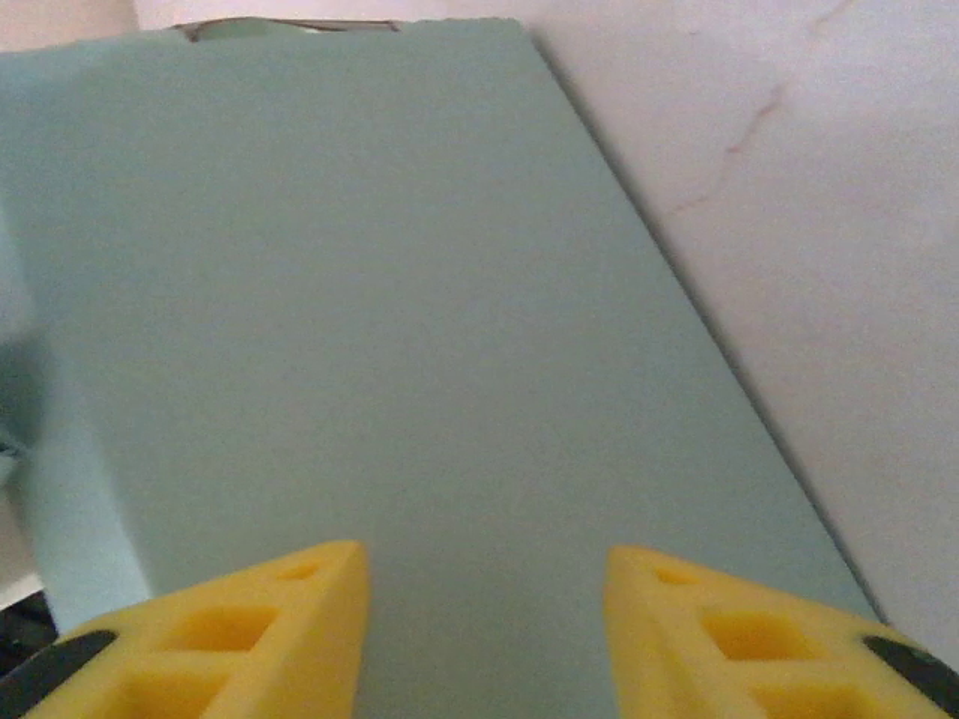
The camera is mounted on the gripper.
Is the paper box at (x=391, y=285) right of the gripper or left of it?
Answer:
It's left for the paper box at (x=391, y=285).
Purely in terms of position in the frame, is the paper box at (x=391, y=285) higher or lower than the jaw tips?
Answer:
The paper box at (x=391, y=285) is higher in the frame.
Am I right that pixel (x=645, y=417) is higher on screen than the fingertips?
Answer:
Yes.
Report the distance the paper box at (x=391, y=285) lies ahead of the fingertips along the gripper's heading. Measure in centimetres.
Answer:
Around 4.4 cm to go.
